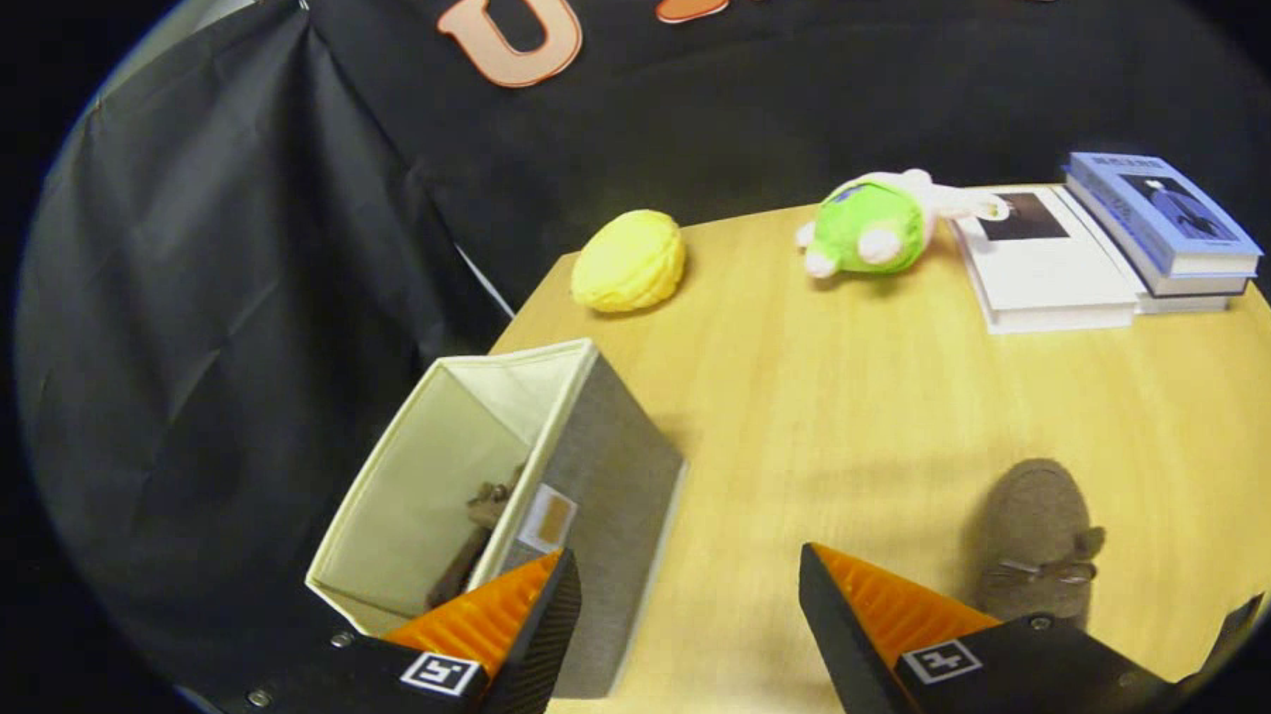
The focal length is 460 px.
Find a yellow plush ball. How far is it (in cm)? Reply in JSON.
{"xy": [628, 258], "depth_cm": 56.9}
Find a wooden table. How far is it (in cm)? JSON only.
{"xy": [856, 402], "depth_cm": 38.8}
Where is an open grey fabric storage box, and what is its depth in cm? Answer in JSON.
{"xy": [601, 473], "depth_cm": 29.8}
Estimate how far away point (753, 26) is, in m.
0.508
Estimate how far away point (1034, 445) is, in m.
0.281
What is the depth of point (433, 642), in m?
0.079
